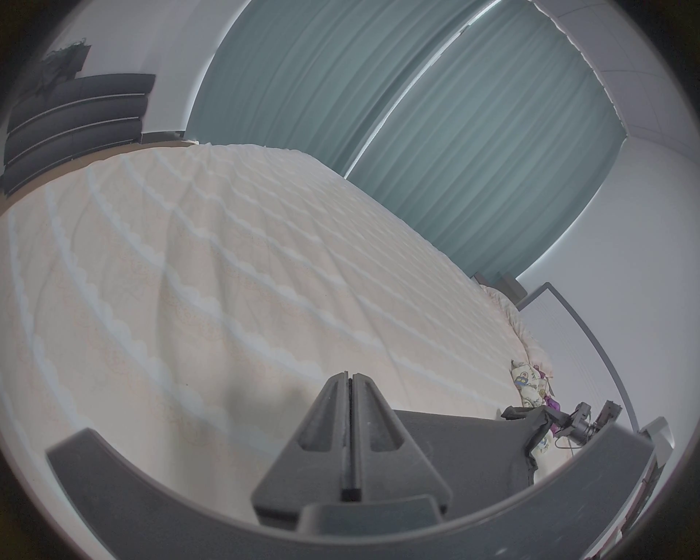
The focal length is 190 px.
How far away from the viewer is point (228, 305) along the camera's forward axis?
0.170 m

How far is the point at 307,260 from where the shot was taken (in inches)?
11.80

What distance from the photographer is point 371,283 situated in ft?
1.196

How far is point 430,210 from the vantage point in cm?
135.7

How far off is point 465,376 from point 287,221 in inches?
18.90

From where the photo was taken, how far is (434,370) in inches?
11.40

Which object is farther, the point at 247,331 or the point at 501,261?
the point at 501,261

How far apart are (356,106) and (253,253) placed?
4.754ft

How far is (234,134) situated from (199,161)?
151.5 centimetres

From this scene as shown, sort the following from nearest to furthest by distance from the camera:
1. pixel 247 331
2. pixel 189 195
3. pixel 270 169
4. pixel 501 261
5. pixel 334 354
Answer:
pixel 247 331, pixel 334 354, pixel 189 195, pixel 270 169, pixel 501 261

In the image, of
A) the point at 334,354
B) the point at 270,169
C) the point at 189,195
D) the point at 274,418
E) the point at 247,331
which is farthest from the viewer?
the point at 270,169

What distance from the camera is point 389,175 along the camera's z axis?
126.8 cm

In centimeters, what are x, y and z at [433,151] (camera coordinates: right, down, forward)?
(59.6, -91.4, 112.0)

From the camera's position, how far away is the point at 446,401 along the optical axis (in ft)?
0.827

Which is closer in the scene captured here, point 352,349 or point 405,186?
point 352,349

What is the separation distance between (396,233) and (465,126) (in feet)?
3.579

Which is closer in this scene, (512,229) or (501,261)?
(512,229)

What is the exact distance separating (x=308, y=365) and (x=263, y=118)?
180.2 cm

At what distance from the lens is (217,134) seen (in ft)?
4.007

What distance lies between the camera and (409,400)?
21.6cm

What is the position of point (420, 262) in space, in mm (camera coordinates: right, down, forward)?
(270, -67, 689)

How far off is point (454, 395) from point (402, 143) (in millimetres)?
1457

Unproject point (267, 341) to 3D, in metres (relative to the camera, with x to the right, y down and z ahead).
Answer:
(-0.080, 0.060, 0.172)
